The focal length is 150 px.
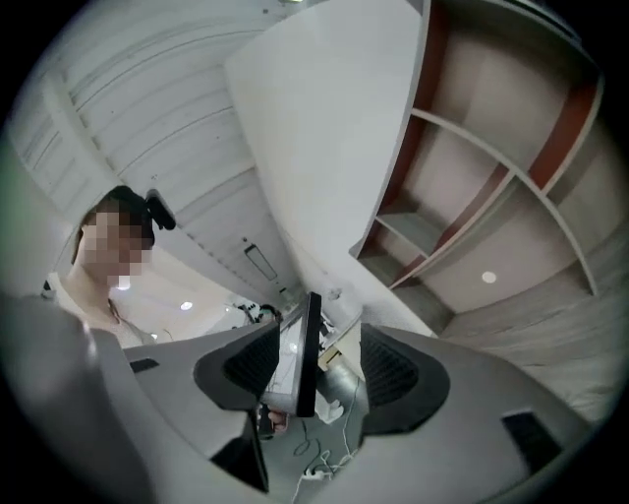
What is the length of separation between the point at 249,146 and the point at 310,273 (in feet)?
6.778

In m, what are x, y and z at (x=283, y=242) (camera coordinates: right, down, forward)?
(-0.635, -0.151, 2.899)

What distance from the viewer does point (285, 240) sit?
2.625 m

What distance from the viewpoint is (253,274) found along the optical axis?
291.1 cm

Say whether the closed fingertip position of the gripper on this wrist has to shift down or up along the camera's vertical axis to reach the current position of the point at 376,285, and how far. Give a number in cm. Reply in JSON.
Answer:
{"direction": "down", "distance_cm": 20.9}

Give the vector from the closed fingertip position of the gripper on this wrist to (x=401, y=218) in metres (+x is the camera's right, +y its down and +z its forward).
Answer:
(0.313, -0.168, 0.373)

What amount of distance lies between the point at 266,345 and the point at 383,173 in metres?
0.604

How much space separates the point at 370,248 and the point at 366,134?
0.541 m

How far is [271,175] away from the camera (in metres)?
1.352

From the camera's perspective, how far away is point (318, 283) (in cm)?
251.1

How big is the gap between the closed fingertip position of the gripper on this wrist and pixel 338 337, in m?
1.033

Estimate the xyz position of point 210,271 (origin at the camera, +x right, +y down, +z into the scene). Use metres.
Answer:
(-1.665, 0.333, 2.063)

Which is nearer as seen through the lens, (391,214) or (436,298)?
(391,214)

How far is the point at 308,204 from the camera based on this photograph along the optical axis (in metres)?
1.140

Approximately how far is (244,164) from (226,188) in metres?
0.364

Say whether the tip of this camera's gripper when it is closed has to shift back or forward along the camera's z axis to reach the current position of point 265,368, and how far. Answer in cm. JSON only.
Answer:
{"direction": "back", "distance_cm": 2.1}

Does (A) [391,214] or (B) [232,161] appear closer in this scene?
(A) [391,214]

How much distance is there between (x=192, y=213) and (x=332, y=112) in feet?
6.056

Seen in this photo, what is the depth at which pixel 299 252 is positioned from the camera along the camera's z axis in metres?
2.292

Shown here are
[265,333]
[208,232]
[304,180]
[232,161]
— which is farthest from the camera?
[208,232]

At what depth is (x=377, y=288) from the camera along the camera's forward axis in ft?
3.429

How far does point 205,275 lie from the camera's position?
2.010 m

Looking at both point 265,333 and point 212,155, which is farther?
point 212,155

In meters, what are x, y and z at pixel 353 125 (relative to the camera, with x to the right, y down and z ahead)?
(0.139, -0.460, 0.443)

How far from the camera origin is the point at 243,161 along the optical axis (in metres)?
1.458

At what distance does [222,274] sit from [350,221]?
2391 mm

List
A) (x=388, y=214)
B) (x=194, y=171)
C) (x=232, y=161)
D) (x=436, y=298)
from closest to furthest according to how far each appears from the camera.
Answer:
1. (x=388, y=214)
2. (x=436, y=298)
3. (x=194, y=171)
4. (x=232, y=161)
